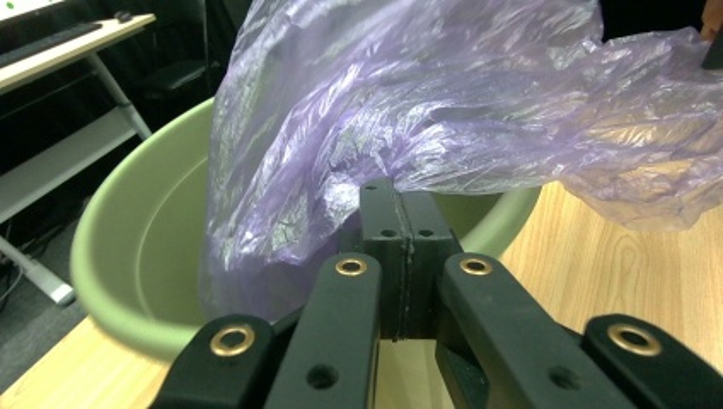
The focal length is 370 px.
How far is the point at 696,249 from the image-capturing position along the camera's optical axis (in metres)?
0.31

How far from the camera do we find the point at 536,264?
0.33 metres

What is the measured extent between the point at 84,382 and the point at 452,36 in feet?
1.39

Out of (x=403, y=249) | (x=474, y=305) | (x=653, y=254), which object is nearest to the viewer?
(x=474, y=305)

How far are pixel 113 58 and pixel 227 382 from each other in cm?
232.3

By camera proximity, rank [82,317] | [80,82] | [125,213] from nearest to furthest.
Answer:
[125,213]
[82,317]
[80,82]

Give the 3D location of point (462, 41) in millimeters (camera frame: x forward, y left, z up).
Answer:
(125, -34, 55)

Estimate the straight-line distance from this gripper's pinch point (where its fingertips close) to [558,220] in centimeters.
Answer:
30.7

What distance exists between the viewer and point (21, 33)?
4.805 ft

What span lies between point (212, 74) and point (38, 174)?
2.848 ft

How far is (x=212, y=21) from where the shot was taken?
186.1cm

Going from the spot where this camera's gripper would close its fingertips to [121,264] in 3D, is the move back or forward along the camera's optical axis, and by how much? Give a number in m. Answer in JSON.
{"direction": "forward", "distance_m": 0.057}

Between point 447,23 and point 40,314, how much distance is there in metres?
1.80

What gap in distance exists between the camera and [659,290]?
11.33 inches

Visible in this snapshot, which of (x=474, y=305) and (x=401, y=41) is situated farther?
(x=401, y=41)

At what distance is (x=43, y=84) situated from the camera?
162.3 centimetres

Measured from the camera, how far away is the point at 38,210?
1.68 m

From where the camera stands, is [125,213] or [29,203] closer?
[125,213]

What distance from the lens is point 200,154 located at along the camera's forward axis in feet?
0.81

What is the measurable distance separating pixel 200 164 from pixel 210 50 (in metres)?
1.89

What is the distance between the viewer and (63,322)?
130.1 centimetres

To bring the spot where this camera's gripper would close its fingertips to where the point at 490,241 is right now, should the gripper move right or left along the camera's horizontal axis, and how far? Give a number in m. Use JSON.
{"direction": "right", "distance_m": 0.024}

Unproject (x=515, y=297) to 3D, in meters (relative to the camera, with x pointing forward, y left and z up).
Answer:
(0.065, -0.027, -0.016)

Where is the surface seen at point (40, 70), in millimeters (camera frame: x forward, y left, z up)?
(1211, 1060, 442)

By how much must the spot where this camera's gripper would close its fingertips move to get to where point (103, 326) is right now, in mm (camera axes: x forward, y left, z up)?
(9, 96, -33)

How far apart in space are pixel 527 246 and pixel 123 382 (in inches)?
15.36

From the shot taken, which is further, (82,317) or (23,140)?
(23,140)
